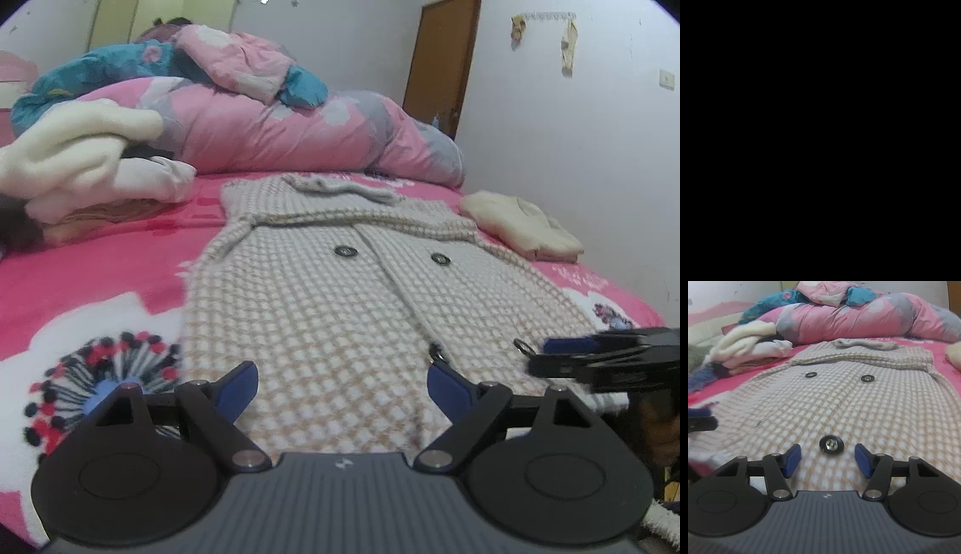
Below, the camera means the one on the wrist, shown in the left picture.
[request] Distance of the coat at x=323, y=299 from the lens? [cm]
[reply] About 27.2 centimeters
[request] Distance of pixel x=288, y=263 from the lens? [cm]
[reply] About 32.7 centimeters
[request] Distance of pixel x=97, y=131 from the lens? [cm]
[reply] About 30.2 centimeters
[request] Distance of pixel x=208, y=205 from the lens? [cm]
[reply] About 50.2 centimeters
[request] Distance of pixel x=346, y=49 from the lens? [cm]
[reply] About 220.0 centimeters
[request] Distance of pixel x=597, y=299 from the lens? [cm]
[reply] About 43.3 centimeters
